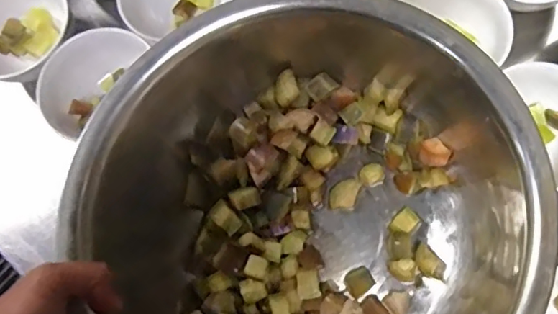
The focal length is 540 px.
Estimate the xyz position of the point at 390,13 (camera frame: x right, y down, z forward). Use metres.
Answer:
(0.085, -0.108, 0.400)

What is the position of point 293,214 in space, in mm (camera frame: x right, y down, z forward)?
(15, 49, 466)

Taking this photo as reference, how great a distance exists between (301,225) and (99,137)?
17.5 cm

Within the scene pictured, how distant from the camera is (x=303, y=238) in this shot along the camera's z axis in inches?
17.69

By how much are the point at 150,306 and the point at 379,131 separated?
277 millimetres

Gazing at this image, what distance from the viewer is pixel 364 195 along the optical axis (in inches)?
18.68

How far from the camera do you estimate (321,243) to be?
0.465 m

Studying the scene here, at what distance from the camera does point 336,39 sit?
0.521 meters

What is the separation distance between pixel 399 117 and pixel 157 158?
0.675 feet

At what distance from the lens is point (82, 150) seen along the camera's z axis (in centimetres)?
40.3

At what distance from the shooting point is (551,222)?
13.25 inches

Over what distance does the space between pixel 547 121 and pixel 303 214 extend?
255 millimetres

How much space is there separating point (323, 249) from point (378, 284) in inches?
2.15

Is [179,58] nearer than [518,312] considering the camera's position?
No

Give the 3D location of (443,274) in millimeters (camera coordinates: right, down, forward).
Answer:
(137, 97, 432)

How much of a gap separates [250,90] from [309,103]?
62 millimetres

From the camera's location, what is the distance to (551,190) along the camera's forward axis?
34.1 cm

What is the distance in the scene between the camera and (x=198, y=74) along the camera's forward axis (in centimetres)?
44.7

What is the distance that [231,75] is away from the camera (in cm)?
47.7
